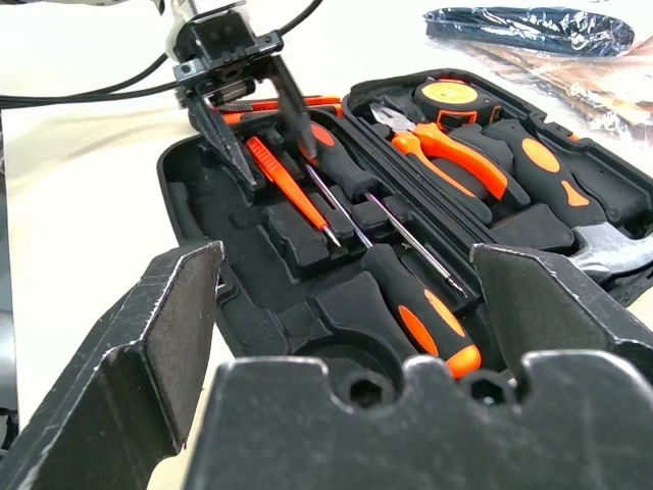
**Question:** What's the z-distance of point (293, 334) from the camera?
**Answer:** 20.2 centimetres

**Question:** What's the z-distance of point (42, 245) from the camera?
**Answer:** 26.4 centimetres

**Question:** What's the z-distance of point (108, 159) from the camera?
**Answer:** 32.6 centimetres

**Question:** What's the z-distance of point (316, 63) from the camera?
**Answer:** 44.8 centimetres

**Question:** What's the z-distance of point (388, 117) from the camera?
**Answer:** 32.8 centimetres

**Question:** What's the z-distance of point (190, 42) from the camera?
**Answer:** 27.4 centimetres

